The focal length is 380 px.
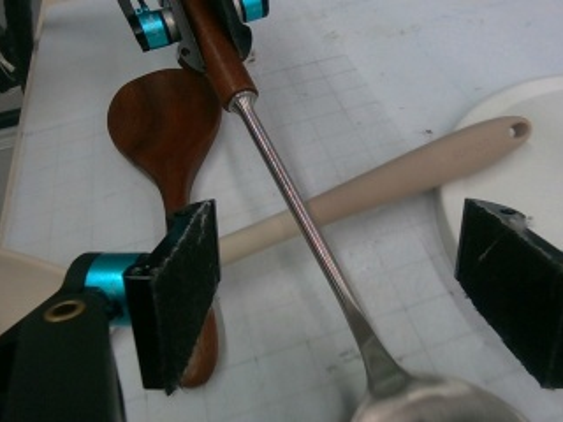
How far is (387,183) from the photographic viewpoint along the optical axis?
7.08 inches

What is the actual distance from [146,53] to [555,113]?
301 millimetres

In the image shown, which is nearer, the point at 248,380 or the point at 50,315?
the point at 50,315

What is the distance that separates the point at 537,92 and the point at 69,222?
0.292 meters

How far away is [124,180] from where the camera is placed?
0.239 meters

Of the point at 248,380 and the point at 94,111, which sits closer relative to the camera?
the point at 248,380

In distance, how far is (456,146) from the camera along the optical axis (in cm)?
18.5

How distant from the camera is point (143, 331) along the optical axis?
72 mm

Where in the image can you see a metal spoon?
(305, 211)

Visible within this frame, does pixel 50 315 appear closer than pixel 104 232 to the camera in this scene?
Yes

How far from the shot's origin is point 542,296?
72 millimetres

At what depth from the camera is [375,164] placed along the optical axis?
0.224m

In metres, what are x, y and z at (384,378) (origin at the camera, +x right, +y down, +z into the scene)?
(0.042, 0.068, 0.154)

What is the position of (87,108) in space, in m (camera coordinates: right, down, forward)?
(-0.142, -0.076, 0.286)

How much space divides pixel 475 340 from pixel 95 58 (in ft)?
1.121

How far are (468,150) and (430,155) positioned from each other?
20mm

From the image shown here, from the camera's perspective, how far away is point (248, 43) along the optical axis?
180mm

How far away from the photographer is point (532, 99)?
227mm
